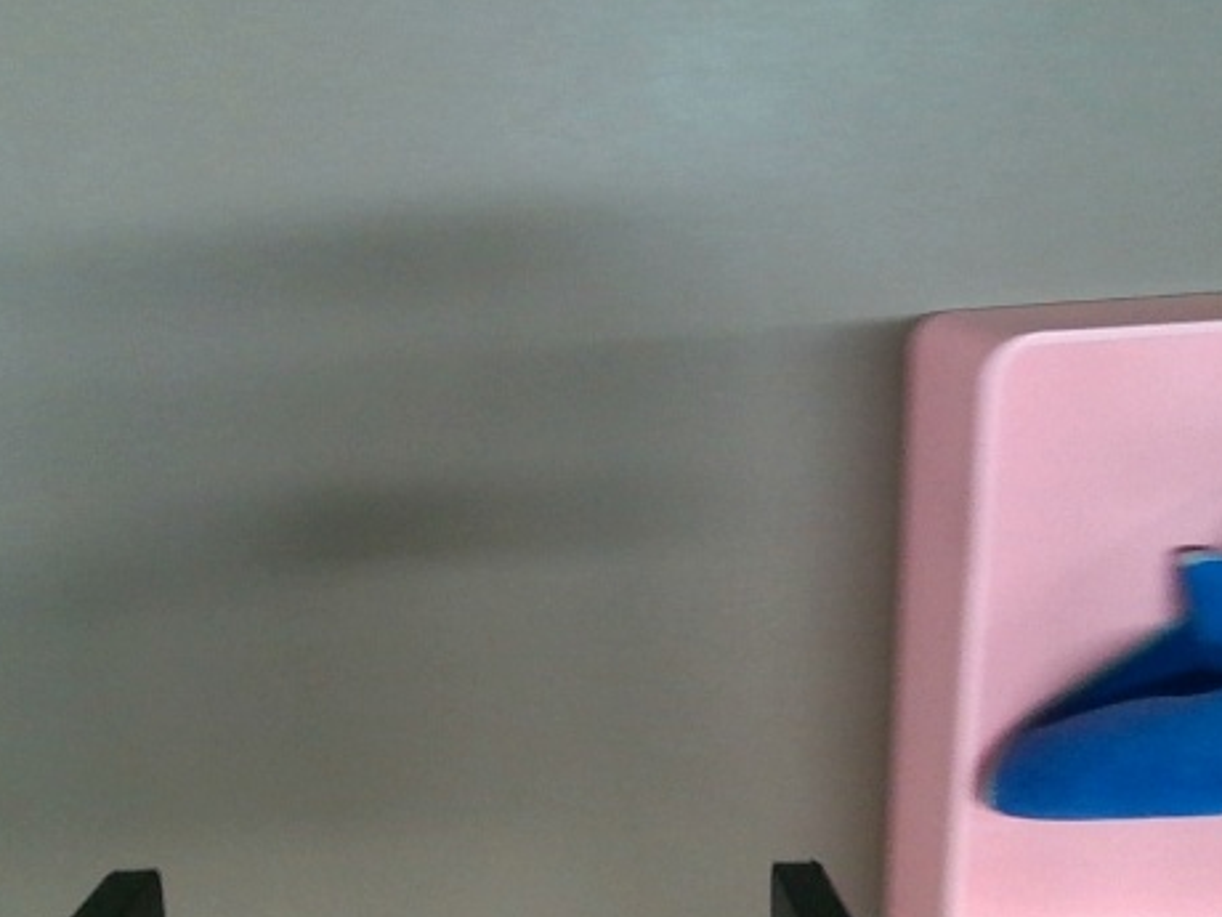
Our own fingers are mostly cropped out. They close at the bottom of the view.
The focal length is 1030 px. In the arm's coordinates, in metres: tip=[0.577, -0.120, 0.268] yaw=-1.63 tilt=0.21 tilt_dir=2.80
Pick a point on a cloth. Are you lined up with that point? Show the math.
Cloth: at (1199, 716)
Where the gripper would land: (545, 444)
Gap right in the picture ~ 0.250 m
Gap up in the picture ~ -0.090 m
Picture right, in the arm's axes = (cos(yaw), sin(yaw)) = (cos(-1.63), sin(-1.63)) = (-0.059, -0.998)
Picture up, in the arm's axes = (-sin(yaw), cos(yaw)) = (0.998, -0.059)
Move = gap right * picture right + gap up * picture up = 0.250 * (-0.059, -0.998) + (-0.090) * (0.998, -0.059) = (-0.105, -0.244) m
Target = tip + move = (0.577, -0.120) + (-0.105, -0.244) = (0.472, -0.364) m
Distance to move = sqrt((-0.105)**2 + (-0.244)**2) = 0.266 m
Lined up (within 0.02 m)? 0.266 >= 0.02, so no
